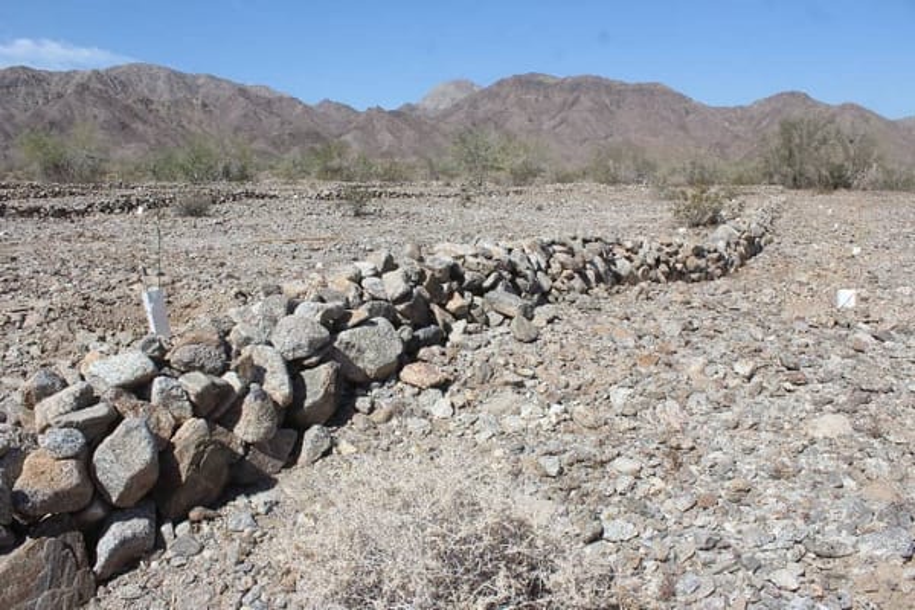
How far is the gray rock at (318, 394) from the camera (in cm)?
394.1
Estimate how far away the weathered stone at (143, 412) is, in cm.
321.7
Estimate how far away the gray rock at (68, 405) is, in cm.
306.9
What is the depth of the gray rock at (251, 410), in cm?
355.5
